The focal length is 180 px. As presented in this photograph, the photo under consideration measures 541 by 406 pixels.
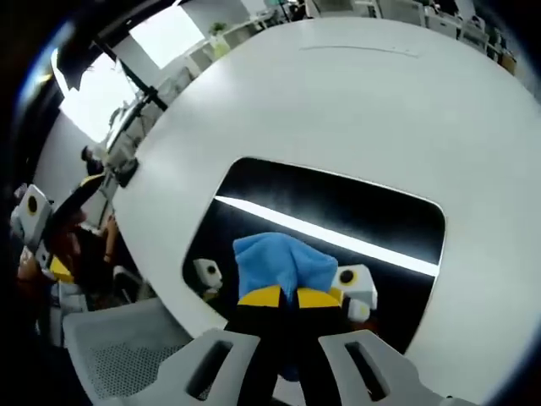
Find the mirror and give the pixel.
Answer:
(338, 211)

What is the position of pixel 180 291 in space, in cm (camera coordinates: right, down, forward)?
(-11.5, 10.0, 16.9)

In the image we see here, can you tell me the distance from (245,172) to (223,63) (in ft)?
2.001

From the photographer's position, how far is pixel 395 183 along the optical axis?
13.3 centimetres

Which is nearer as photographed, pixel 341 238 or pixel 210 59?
pixel 341 238

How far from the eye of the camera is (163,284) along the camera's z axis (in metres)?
0.183

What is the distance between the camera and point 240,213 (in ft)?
0.565

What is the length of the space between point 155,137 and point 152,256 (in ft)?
1.249

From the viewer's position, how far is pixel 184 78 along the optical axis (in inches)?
117.97

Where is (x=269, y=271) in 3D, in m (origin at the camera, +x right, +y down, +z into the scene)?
(-0.006, 0.044, 0.115)

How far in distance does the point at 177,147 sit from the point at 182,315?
296 millimetres

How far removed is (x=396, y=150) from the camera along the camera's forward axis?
14.4 centimetres

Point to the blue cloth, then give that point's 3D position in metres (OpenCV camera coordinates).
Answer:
(277, 259), at (-0.001, 0.035, 0.116)

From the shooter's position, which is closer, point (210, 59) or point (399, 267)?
point (399, 267)

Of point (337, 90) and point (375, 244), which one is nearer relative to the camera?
point (375, 244)

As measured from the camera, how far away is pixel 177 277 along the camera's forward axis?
17.8 cm

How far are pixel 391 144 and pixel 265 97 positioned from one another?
20.9cm

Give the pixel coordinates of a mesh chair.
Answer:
(118, 359)

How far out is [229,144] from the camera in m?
0.232

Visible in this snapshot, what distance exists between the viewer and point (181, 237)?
0.199m
